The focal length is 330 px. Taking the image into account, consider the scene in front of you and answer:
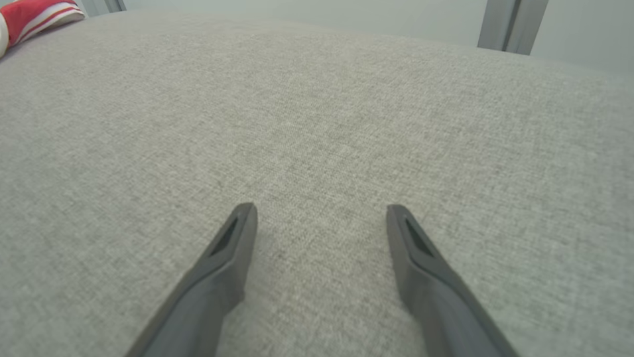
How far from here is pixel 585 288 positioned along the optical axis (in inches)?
3.39

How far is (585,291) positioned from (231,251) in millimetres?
94

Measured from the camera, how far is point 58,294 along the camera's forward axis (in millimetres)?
98

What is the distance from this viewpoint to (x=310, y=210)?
0.114m

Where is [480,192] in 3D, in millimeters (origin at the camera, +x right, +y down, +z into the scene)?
(57, 5, 114)

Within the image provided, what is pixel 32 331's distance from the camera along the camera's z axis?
0.296 ft

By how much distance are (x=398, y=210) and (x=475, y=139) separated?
63 mm

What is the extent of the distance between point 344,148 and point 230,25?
0.711ft

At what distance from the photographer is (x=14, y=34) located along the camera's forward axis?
33.0 cm

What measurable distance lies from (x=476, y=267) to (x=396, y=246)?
0.024 m

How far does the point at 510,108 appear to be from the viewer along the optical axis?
155 millimetres

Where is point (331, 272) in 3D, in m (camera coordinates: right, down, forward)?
(0.004, 0.027, 0.095)

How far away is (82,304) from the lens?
9.5 centimetres

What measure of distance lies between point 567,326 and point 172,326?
0.302 ft

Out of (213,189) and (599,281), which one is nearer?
(599,281)

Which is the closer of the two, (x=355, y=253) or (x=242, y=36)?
(x=355, y=253)

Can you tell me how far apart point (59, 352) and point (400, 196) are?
11.2 centimetres

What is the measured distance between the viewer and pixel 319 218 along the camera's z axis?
0.111 m

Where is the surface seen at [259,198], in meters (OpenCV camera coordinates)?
(-0.021, 0.007, 0.120)

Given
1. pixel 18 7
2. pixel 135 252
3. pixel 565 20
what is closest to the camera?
pixel 135 252

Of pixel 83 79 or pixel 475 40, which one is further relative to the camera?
pixel 475 40

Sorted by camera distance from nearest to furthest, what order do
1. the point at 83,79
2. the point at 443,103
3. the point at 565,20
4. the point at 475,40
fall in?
1. the point at 443,103
2. the point at 83,79
3. the point at 565,20
4. the point at 475,40

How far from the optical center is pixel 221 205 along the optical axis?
11.9 cm
